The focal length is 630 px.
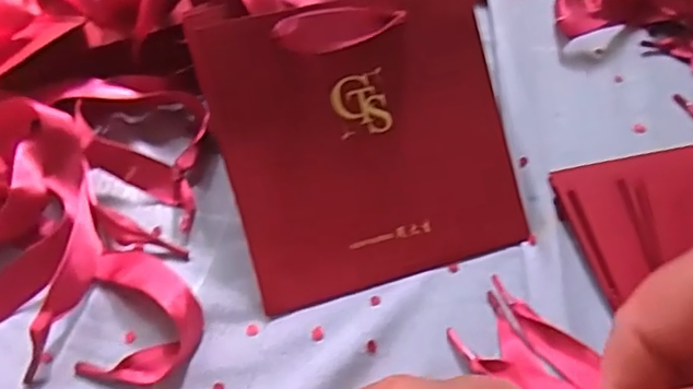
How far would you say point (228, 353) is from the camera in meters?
0.293

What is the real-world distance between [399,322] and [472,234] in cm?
6.0

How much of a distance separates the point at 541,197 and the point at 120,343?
0.718ft

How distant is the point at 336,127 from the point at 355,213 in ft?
0.142

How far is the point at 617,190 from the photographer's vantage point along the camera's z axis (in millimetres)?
308

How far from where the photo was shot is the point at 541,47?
41.4 centimetres

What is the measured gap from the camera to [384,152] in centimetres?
31.4

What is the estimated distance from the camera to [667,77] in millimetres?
393

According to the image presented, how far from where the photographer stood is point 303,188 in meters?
0.307

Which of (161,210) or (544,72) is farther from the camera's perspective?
(544,72)

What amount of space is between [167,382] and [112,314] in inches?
1.88

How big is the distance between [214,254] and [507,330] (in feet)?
0.492

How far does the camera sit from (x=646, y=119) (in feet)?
1.227

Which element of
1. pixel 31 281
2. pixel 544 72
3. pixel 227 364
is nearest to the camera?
pixel 227 364

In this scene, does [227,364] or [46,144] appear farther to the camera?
[46,144]

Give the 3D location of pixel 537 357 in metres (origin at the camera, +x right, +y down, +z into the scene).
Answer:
(0.083, 0.071, 0.272)

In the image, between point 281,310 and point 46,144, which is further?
point 46,144

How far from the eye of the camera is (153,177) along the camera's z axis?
1.151 feet

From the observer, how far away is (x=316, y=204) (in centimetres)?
30.7

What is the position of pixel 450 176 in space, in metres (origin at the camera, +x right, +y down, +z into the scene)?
(0.053, -0.009, 0.316)

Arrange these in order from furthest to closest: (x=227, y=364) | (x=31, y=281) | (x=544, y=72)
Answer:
(x=544, y=72)
(x=31, y=281)
(x=227, y=364)

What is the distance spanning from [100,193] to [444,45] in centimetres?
20.4

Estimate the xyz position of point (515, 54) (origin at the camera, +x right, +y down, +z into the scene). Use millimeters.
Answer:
(110, -91, 405)
